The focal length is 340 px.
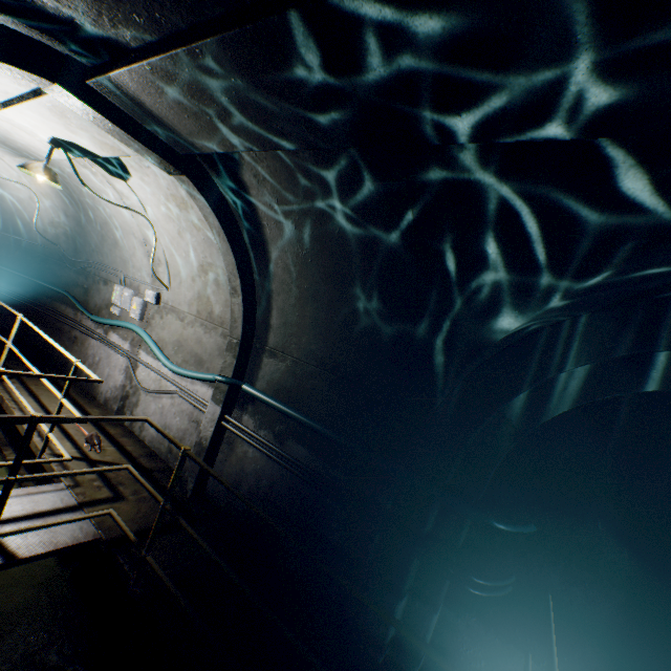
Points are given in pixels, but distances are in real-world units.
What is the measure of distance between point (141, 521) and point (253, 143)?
399 cm

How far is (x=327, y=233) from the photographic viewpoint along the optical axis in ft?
10.4

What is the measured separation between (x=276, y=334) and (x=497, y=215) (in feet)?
9.69

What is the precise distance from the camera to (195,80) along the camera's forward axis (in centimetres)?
201

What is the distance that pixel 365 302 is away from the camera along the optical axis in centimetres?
338

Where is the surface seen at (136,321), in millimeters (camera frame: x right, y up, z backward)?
(-3757, 268, -6344)

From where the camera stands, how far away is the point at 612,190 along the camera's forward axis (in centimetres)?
170

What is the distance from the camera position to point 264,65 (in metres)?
1.70

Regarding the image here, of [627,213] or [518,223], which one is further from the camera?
[518,223]

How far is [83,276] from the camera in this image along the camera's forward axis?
7.50m

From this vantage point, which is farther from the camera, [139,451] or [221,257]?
[139,451]

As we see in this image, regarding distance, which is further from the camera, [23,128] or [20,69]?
[23,128]

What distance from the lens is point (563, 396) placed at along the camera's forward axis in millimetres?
2879

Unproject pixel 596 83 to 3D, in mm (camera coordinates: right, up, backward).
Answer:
(943, 912, -1214)

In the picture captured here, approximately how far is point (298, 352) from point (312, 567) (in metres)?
2.37

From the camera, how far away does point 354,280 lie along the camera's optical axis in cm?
333

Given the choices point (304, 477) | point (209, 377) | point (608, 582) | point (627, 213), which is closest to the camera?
point (627, 213)

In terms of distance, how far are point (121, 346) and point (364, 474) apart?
5.35m

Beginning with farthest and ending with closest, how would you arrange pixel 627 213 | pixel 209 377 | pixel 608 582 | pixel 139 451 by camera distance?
1. pixel 139 451
2. pixel 209 377
3. pixel 608 582
4. pixel 627 213

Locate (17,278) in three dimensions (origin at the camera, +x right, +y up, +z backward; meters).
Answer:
(-7.65, 1.37, -8.06)

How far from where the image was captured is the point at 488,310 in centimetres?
265

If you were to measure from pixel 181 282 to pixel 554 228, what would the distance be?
5156 mm

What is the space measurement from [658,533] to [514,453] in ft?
3.60
